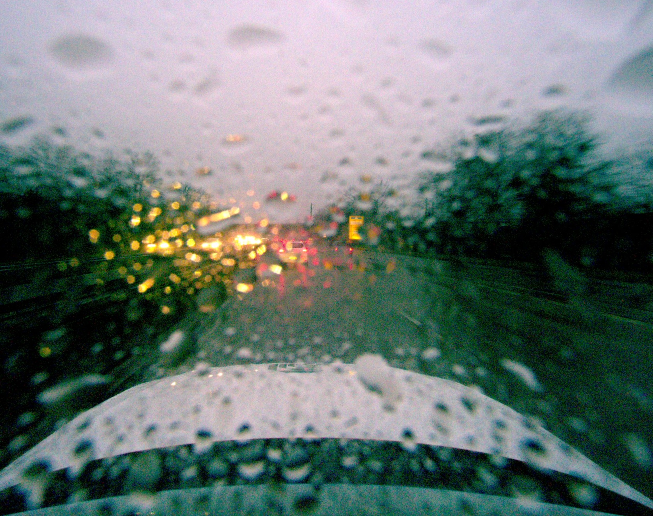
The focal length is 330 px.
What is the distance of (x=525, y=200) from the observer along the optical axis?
86.3 feet

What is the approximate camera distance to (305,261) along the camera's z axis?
1801cm

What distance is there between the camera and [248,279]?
12577 millimetres

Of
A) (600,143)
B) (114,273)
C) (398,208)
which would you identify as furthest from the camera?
(398,208)

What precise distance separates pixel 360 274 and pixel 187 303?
54.6m

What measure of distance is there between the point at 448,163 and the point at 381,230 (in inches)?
1080

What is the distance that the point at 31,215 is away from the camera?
27759 mm

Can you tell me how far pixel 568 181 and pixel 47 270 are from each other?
30.6m

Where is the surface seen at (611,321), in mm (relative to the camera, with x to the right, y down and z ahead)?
(5094, 1112, 6646)

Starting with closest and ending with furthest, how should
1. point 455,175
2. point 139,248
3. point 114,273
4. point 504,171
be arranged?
point 114,273, point 504,171, point 455,175, point 139,248

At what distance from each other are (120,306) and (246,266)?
1301 cm

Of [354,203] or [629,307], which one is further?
[354,203]

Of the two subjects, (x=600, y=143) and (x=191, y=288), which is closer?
(x=191, y=288)

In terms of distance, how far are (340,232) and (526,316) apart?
54.6 metres

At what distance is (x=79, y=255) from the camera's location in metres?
27.4

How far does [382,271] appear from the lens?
60718 mm

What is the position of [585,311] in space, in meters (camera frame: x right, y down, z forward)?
(5.28, 1.07, 7.50)

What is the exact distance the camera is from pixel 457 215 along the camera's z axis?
33.4 m

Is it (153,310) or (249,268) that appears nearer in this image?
(153,310)

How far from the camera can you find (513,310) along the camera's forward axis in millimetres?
7541

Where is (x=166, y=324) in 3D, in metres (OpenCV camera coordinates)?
(-2.84, 1.16, 5.57)

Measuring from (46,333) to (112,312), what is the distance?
4.45 ft

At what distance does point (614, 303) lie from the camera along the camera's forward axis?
27.8ft
